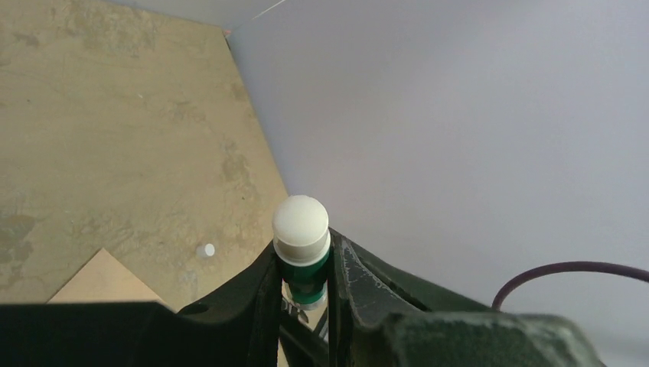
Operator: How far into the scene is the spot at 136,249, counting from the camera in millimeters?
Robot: About 428 millimetres
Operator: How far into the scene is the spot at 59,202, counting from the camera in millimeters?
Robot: About 362 millimetres
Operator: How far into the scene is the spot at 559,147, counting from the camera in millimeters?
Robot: About 613 millimetres
